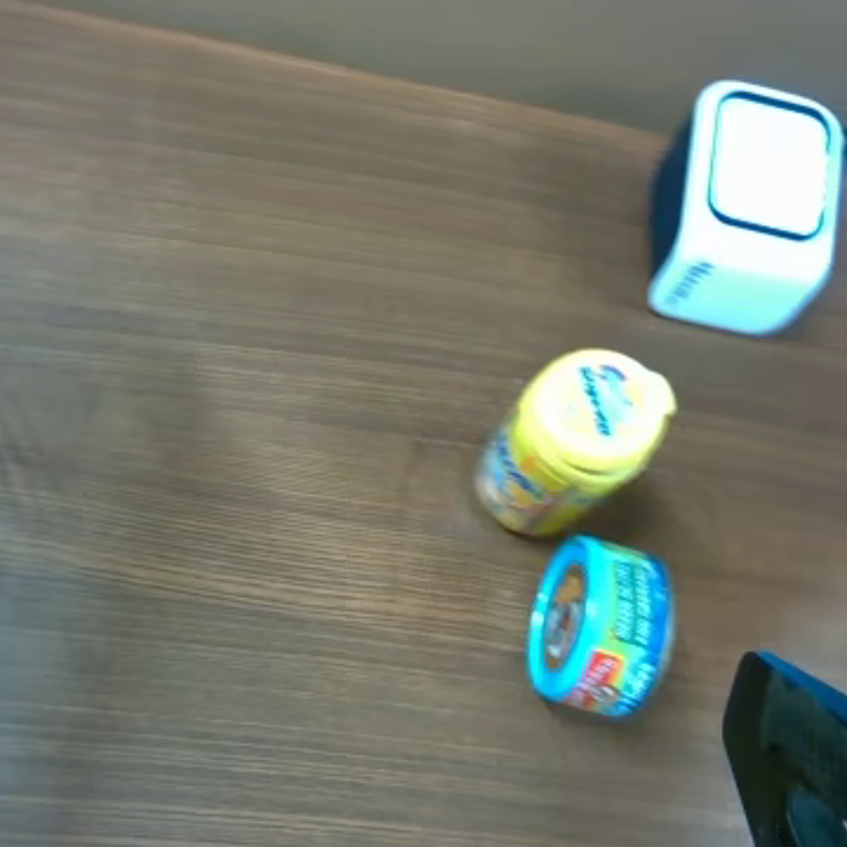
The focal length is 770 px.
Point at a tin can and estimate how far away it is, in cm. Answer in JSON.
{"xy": [605, 610], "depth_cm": 30.5}
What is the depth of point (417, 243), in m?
0.473
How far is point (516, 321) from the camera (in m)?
0.457
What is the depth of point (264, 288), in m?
0.442
